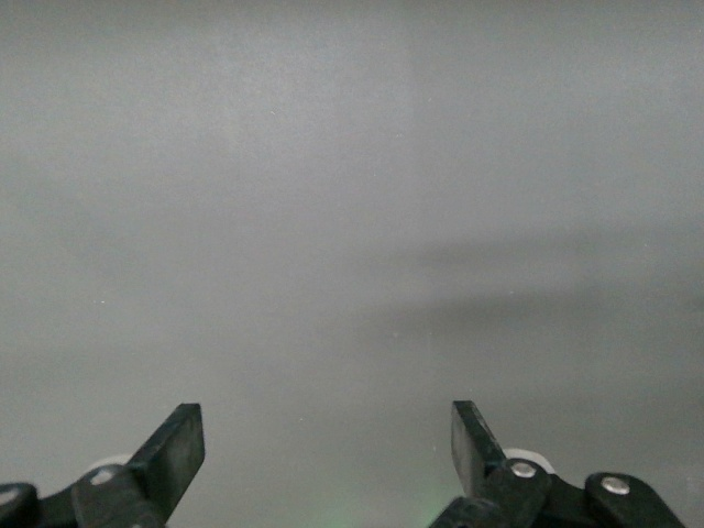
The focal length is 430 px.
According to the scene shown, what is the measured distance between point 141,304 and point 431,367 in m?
0.393

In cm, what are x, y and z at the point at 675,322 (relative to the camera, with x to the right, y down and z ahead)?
(41.1, 6.9, 54.2)

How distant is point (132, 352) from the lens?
1.892 feet

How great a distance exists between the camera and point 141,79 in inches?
19.26

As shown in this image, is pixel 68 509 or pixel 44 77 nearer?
pixel 68 509

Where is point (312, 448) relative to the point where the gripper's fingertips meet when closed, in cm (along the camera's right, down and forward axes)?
(-5.0, 19.4, 44.1)

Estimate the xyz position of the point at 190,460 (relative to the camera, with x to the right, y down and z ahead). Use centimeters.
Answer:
(-5.5, 6.4, 14.1)

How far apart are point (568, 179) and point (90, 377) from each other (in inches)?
26.66

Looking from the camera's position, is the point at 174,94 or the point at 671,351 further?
the point at 671,351

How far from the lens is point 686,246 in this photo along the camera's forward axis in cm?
51.7

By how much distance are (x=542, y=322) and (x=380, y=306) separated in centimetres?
21.1

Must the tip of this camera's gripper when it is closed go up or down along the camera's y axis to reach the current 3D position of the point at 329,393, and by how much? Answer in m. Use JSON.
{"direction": "down", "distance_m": 0.108}

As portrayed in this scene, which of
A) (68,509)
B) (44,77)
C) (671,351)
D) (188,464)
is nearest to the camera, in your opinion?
(68,509)

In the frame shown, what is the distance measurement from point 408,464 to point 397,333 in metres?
0.203

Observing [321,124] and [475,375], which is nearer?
[321,124]

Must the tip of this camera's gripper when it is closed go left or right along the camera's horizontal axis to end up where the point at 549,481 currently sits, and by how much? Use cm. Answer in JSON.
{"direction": "right", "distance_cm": 5.7}

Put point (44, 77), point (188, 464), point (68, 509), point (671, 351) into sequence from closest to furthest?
1. point (68, 509)
2. point (188, 464)
3. point (44, 77)
4. point (671, 351)

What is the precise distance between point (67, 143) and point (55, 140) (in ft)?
0.048

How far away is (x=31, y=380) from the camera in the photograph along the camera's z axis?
591 mm

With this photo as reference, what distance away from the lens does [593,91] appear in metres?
0.477

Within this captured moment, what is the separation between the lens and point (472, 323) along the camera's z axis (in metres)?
0.551

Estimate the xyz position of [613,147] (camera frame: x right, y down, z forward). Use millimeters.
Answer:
(300, -140, 491)

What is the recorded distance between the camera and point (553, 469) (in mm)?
601

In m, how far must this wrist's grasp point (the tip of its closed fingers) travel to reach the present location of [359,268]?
0.379

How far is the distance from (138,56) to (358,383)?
480 mm

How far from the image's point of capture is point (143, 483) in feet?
0.370

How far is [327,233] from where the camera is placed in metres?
0.528
